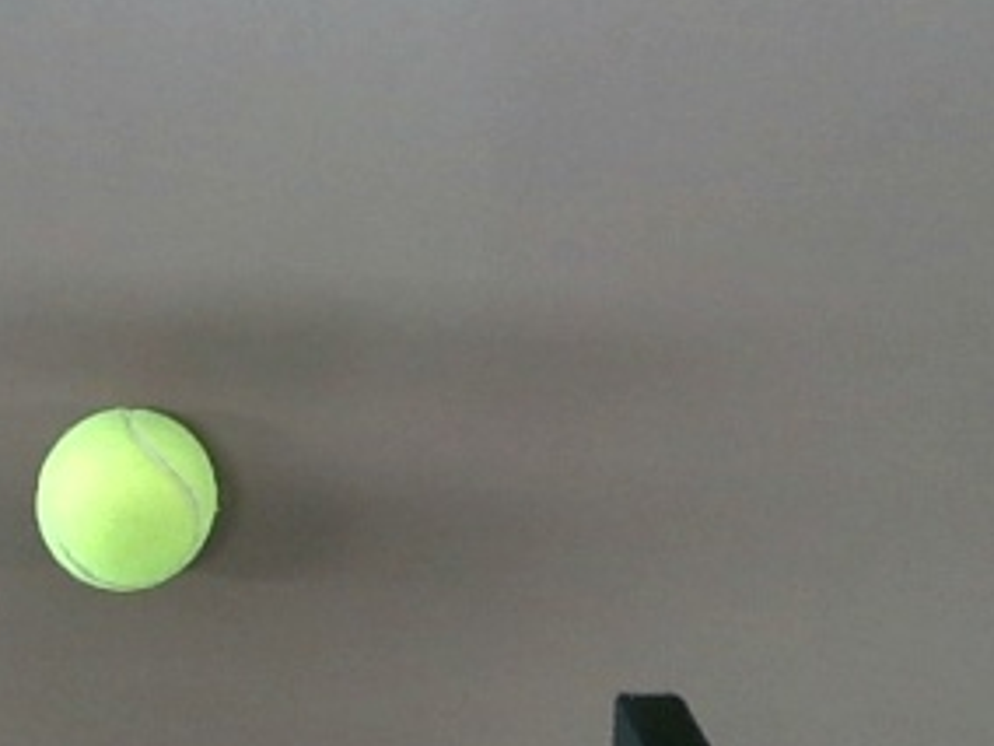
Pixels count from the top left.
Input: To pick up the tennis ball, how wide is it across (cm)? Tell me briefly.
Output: A grasp on the tennis ball requires a jaw opening of about 6.7 cm.
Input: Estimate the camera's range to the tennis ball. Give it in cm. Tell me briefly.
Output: The distance from the camera to the tennis ball is 50.2 cm.
